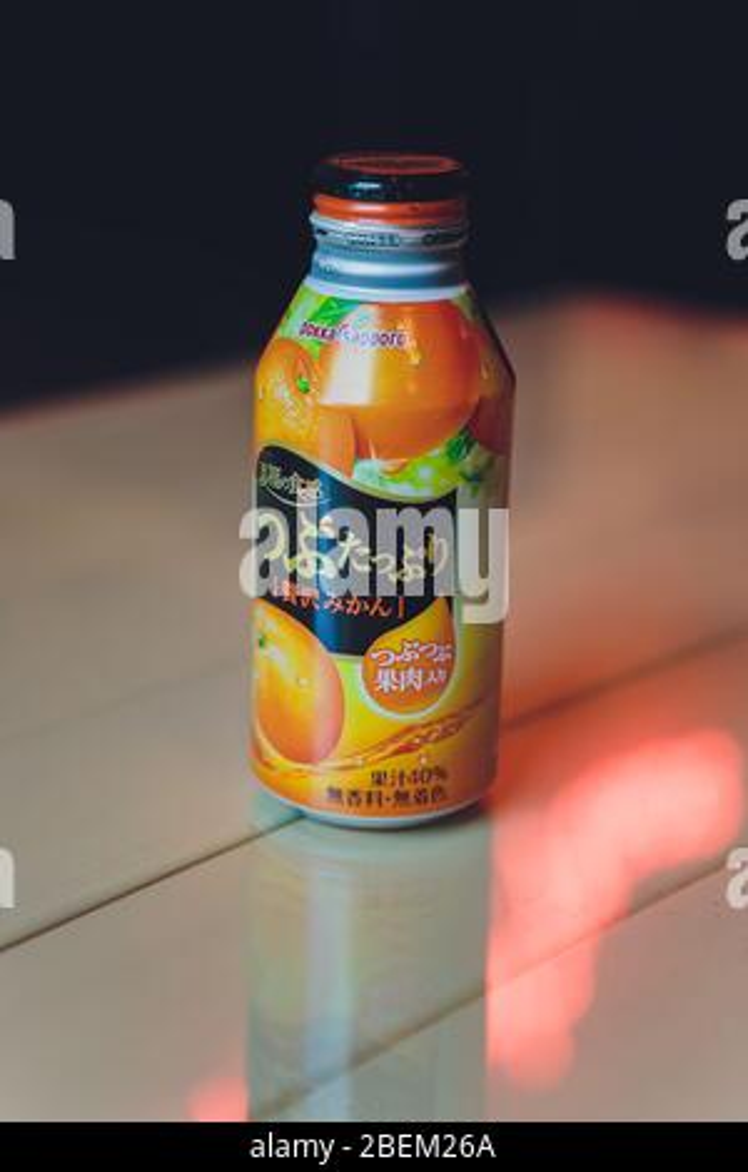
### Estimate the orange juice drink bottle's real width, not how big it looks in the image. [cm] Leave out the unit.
6.3

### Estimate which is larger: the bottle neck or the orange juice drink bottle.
orange juice drink bottle

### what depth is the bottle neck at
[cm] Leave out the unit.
80.9

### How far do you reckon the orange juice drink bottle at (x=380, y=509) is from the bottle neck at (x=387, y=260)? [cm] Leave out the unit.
6.3

